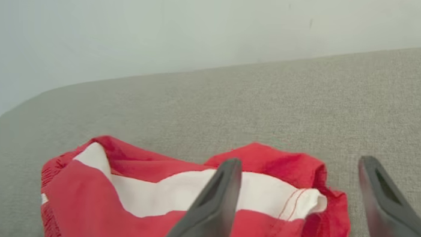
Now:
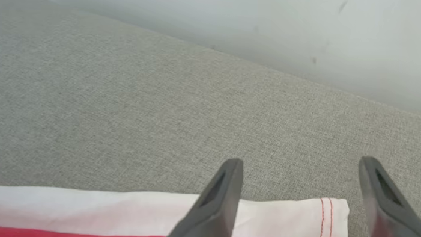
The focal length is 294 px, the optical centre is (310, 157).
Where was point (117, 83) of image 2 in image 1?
[197, 79]
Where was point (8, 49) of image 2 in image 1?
[123, 89]
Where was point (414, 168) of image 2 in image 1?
[375, 58]
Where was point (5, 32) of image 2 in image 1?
[115, 85]
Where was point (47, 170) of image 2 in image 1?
[178, 110]
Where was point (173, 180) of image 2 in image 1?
[249, 94]
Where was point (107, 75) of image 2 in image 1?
[190, 79]
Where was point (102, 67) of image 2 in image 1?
[185, 78]
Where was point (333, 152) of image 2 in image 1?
[329, 65]
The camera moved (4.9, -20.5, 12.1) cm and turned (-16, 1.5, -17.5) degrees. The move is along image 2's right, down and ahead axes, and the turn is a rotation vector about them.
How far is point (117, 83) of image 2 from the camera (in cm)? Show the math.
Match in image 1: (197, 79)
Lens distortion: small
Without the rotation = (197, 79) rotated by (16, -1.5, 17.5) degrees = (218, -58)
Shift in y = -58 − 83 = -141 px
Pixels from centre = -58 − 157 = -215 px
Depth = (focal length × move down − pixels from centre × move ahead) ÷ shift = (294 × (-20.5) − (-215) × 12.1) ÷ (-141) = (-6027 − (-2601.5)) ÷ (-141) = -3425.5 ÷ (-141) = 24.3 cm
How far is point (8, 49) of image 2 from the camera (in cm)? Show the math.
Match in image 1: (123, 89)
Lens distortion: too large to triangulate
Estimated depth ≈ 26.6 cm
